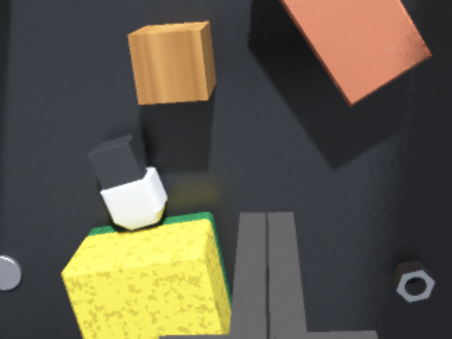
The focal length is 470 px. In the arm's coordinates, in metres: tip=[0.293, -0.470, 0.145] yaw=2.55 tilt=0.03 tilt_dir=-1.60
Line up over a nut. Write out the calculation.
Nut: at (417, 286)
Where the gripper would land: (269, 114)
Offset right in the picture: about 0.072 m
Offset up in the picture: about -0.087 m
Picture right, in the arm's axes = (cos(yaw), sin(yaw)) = (cos(2.55), sin(2.55)) = (-0.830, 0.558)
Picture up, in the arm's axes = (-sin(yaw), cos(yaw)) = (-0.558, -0.830)
Move = offset right * picture right + offset up * picture up = 0.072 * (-0.830, 0.558) + (-0.087) * (-0.558, -0.830) = (-0.011, 0.112) m
Target = tip + move = (0.293, -0.470) + (-0.011, 0.112) = (0.282, -0.358) m
Distance to move = sqrt((-0.011)^2 + 0.112^2) = 0.113 m
Already lined up (within 0.02 m)? 0.113 >= 0.02, so no
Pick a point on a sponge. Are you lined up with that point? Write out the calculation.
Sponge: at (144, 300)
Where the gripper would land: (269, 114)
Offset right in the picture: about -0.052 m
Offset up in the picture: about -0.068 m
Picture right, in the arm's axes = (cos(yaw), sin(yaw)) = (cos(2.55), sin(2.55)) = (-0.830, 0.558)
Picture up, in the arm's axes = (-sin(yaw), cos(yaw)) = (-0.558, -0.830)
Move = offset right * picture right + offset up * picture up = -0.052 * (-0.830, 0.558) + (-0.068) * (-0.558, -0.830) = (0.081, 0.027) m
Target = tip + move = (0.293, -0.470) + (0.081, 0.027) = (0.374, -0.443) m
Distance to move = sqrt(0.081^2 + 0.027^2) = 0.085 m
Lined up (within 0.02 m)? 0.085 >= 0.02, so no
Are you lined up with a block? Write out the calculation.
Block: at (173, 63)
Where the gripper would land: (269, 114)
Offset right in the picture: about -0.035 m
Offset up in the picture: about 0.028 m
Picture right, in the arm's axes = (cos(yaw), sin(yaw)) = (cos(2.55), sin(2.55)) = (-0.830, 0.558)
Picture up, in the arm's axes = (-sin(yaw), cos(yaw)) = (-0.558, -0.830)
Move = offset right * picture right + offset up * picture up = -0.035 * (-0.830, 0.558) + 0.028 * (-0.558, -0.830) = (0.013, -0.043) m
Target = tip + move = (0.293, -0.470) + (0.013, -0.043) = (0.306, -0.513) m
Distance to move = sqrt(0.013^2 + (-0.043)^2) = 0.045 m
Lined up (within 0.02 m)? 0.045 >= 0.02, so no
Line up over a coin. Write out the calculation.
Coin: at (2, 272)
Where the gripper would land: (269, 114)
Offset right in the picture: about -0.130 m
Offset up in the picture: about -0.078 m
Picture right, in the arm's axes = (cos(yaw), sin(yaw)) = (cos(2.55), sin(2.55)) = (-0.830, 0.558)
Picture up, in the arm's axes = (-sin(yaw), cos(yaw)) = (-0.558, -0.830)
Move = offset right * picture right + offset up * picture up = -0.130 * (-0.830, 0.558) + (-0.078) * (-0.558, -0.830) = (0.151, -0.008) m
Target = tip + move = (0.293, -0.470) + (0.151, -0.008) = (0.444, -0.478) m
Distance to move = sqrt(0.151^2 + (-0.008)^2) = 0.151 m
Already lined up (within 0.02 m)? 0.151 >= 0.02, so no
